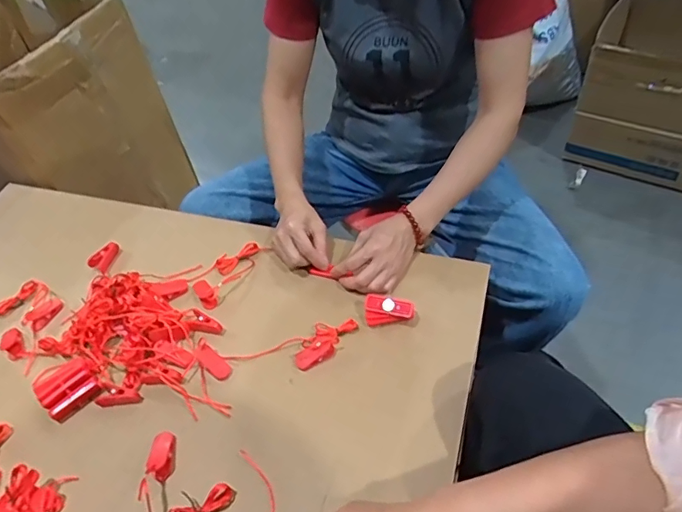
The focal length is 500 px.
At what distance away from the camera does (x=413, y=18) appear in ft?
2.244

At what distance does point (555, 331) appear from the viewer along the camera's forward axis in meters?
0.711

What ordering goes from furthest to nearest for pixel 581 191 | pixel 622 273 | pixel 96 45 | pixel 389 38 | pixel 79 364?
pixel 581 191
pixel 622 273
pixel 96 45
pixel 389 38
pixel 79 364

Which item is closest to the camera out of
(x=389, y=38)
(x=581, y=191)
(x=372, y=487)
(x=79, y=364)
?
(x=372, y=487)

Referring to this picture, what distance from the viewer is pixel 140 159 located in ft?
3.519

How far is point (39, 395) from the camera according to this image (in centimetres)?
58.4

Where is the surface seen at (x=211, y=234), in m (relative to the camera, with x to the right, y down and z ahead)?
(-0.206, -0.035, 0.797)

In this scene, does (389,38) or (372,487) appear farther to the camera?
(389,38)

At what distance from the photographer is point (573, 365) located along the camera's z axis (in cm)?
102.6

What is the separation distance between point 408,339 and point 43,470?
1.422 feet

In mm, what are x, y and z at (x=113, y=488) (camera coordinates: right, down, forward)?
(-240, 245, 530)

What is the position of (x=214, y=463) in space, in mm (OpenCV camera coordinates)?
(-133, 220, 531)

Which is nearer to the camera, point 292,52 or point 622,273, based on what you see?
point 292,52

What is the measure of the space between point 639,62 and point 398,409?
1.090 m

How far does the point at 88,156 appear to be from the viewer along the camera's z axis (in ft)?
3.201

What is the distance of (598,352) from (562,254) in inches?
17.97

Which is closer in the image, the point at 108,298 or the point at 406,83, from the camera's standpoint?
the point at 108,298

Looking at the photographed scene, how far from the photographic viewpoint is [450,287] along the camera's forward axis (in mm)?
661

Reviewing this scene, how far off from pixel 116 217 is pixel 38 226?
0.134 m

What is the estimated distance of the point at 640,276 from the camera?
113.7 cm

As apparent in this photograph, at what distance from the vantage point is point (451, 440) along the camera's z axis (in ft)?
1.749

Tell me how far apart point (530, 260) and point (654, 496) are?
392 mm

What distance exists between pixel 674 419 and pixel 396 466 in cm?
26.0
